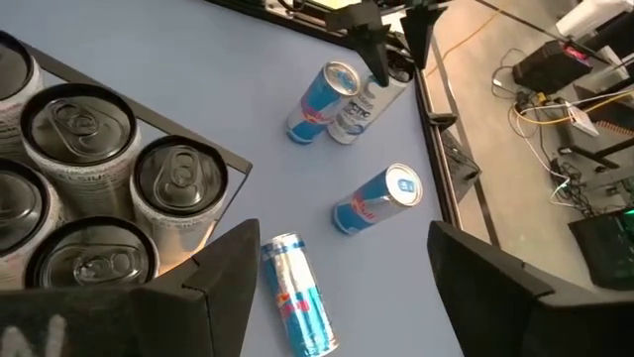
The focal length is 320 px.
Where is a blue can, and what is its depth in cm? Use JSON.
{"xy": [390, 193], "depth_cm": 35.2}
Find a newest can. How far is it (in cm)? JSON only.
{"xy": [77, 122], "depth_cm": 17.5}
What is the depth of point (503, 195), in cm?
209.5
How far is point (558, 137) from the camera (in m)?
2.83
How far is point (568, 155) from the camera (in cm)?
267.8
